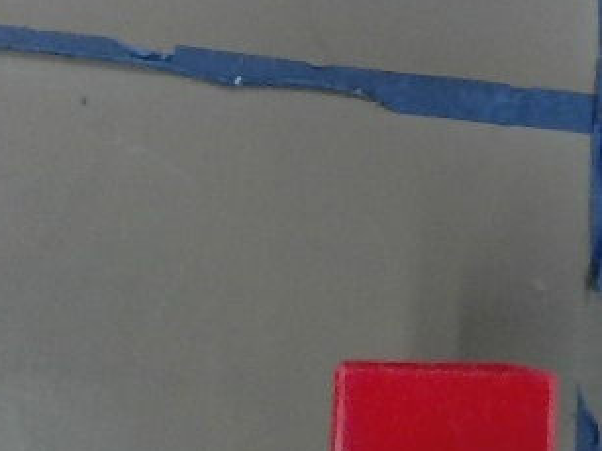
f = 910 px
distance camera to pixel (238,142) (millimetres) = 212
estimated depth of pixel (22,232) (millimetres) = 207
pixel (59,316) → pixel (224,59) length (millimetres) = 69
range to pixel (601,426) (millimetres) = 210
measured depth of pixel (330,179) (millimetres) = 213
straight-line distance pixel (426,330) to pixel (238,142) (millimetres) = 62
